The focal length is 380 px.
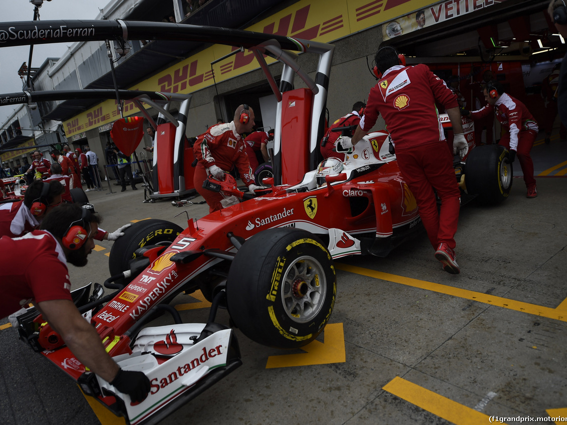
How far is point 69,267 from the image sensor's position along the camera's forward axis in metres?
6.09

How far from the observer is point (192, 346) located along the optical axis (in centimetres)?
193

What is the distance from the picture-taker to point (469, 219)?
15.6ft

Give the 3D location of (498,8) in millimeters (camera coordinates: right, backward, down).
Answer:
(3639, -6314, -3452)

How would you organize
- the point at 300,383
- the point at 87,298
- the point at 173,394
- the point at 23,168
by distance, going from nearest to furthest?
the point at 173,394 < the point at 300,383 < the point at 87,298 < the point at 23,168

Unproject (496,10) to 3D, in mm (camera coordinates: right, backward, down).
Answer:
(3648, -6404, -3458)

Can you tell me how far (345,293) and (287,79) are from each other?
15.1ft

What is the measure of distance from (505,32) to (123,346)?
351 inches

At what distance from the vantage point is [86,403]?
2.39 meters

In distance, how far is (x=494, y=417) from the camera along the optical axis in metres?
1.75

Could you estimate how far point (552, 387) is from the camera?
186 cm

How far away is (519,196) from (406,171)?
9.81 ft

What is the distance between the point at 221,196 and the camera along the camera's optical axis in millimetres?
5282

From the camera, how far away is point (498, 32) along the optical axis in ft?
25.4

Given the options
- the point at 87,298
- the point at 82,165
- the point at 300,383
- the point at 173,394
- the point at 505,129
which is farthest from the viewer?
the point at 82,165

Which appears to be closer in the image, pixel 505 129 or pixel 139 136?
pixel 505 129

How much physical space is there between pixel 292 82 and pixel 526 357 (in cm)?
582

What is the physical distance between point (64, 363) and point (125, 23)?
300cm

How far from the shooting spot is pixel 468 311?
268cm

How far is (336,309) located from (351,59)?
767cm

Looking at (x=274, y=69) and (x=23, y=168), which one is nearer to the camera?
(x=274, y=69)

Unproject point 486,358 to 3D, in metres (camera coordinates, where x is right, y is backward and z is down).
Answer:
(1.17, -2.15, 0.84)
